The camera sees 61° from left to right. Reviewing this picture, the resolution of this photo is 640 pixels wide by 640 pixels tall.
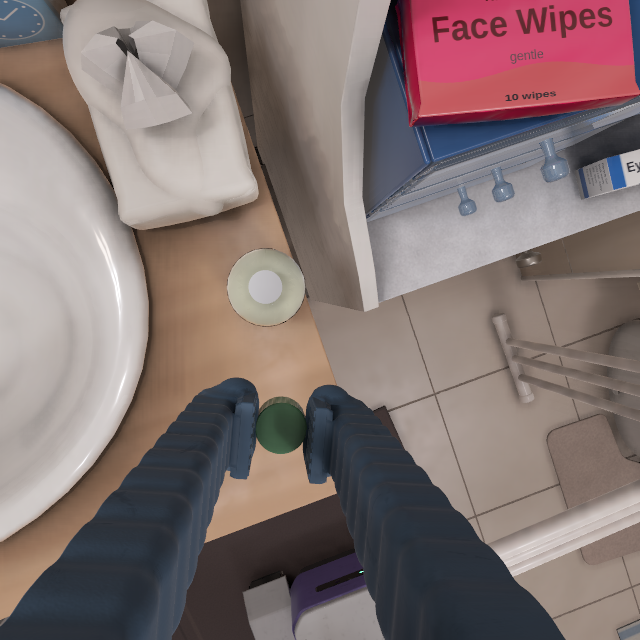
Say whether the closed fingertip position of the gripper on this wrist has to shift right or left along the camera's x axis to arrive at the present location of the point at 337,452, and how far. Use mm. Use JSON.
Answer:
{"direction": "right", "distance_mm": 29}

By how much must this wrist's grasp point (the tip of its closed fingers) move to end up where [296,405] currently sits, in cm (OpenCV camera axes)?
(0.8, -1.1, 0.6)

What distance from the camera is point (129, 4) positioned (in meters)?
0.397

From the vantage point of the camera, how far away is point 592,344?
1.381 meters

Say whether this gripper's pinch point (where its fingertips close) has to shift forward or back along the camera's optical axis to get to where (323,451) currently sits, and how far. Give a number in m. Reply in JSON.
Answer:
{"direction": "back", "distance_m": 0.031}

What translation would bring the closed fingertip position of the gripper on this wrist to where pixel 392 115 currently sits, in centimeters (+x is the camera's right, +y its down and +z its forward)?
(6.4, -17.8, 2.1)

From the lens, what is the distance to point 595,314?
1.378m

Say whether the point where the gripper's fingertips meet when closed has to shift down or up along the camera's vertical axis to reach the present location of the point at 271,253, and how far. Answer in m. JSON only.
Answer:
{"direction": "up", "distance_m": 0.103}

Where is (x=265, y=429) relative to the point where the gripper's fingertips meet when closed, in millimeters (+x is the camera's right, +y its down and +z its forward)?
(-8, 0, -4)

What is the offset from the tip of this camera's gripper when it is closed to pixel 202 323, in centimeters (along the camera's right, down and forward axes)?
(-8.4, -5.6, 19.1)

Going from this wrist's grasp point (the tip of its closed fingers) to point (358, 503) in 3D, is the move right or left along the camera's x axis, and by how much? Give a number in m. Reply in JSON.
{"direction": "right", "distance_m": 0.034}

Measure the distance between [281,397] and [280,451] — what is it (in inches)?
1.20

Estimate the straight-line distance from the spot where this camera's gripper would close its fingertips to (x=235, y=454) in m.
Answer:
0.040

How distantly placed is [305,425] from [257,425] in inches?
1.02

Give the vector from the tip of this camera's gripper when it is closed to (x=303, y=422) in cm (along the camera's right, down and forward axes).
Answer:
(1.2, -0.3, -0.3)

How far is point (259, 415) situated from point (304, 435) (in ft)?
0.088

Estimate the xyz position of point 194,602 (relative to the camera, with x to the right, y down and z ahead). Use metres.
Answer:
(-0.306, 0.688, 1.325)

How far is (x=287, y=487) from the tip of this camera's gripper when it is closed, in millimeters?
226

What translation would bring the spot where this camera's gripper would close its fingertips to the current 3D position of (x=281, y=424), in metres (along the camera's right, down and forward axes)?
(0.000, -0.002, -0.004)

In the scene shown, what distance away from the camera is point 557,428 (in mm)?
1379
